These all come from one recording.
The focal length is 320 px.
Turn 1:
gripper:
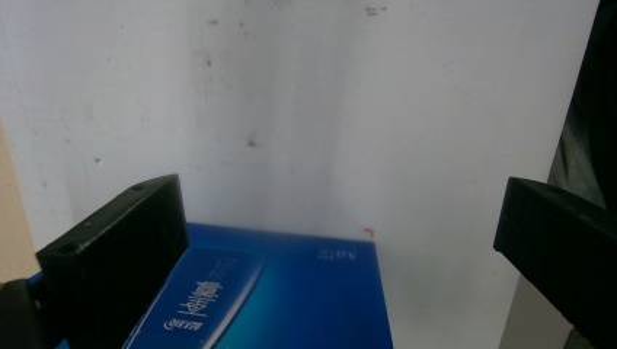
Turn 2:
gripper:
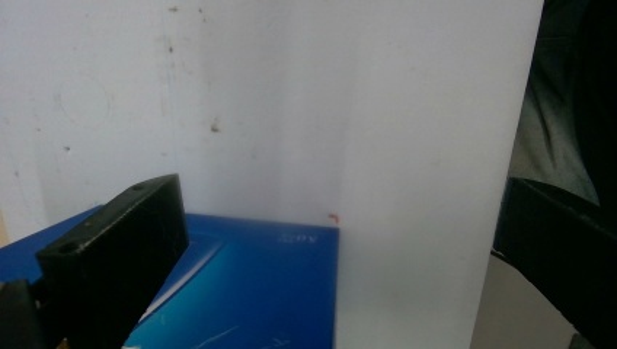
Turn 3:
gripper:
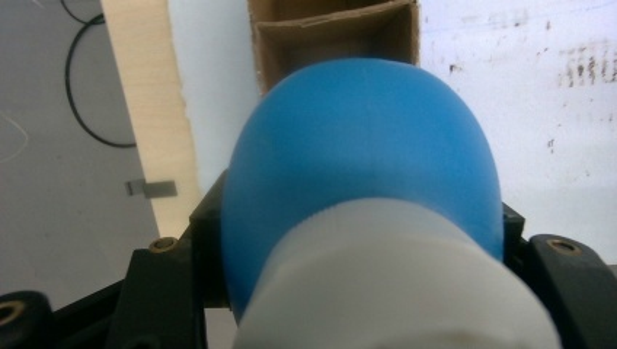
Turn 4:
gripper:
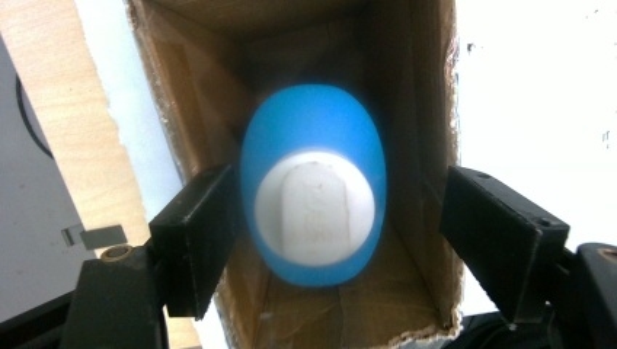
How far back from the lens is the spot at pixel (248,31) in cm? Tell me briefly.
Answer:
Approximately 19.9 centimetres.
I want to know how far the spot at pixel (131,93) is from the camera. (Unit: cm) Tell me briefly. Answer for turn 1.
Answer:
Looks like 27.9 centimetres.
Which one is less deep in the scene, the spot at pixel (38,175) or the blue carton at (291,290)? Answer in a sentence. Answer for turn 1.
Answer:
The closer one is the blue carton at (291,290).
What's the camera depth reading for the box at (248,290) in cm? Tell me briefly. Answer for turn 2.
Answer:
20.3 centimetres from the camera.
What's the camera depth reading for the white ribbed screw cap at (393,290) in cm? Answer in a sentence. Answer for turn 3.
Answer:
Its depth is about 5.3 centimetres.
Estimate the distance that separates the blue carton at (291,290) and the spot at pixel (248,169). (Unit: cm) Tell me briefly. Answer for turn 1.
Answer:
Close to 11.8 centimetres.
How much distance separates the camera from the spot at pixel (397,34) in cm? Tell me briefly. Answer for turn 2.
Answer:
24.9 centimetres, roughly.
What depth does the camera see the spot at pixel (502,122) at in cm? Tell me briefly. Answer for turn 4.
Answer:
Estimated at 26.8 centimetres.
